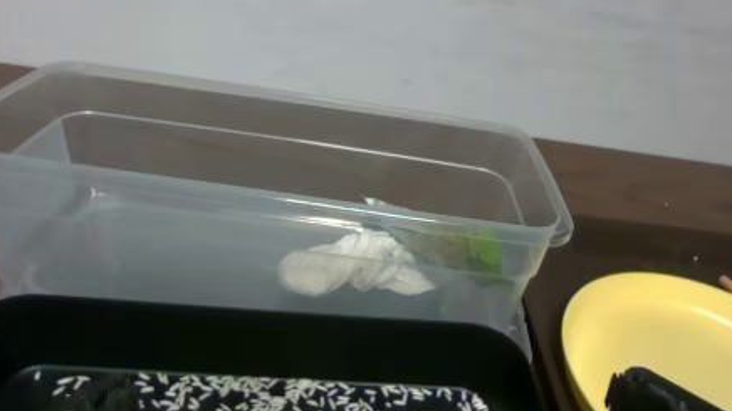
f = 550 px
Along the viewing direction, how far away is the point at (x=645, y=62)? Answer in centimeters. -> 56.0 centimeters
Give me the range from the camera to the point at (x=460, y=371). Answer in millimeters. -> 289 millimeters
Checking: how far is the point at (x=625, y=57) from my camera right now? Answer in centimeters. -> 55.8 centimeters
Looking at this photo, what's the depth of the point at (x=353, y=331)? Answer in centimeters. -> 27.6 centimeters
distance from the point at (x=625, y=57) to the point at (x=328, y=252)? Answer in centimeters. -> 44.3 centimeters
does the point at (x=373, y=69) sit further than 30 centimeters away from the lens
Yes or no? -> yes
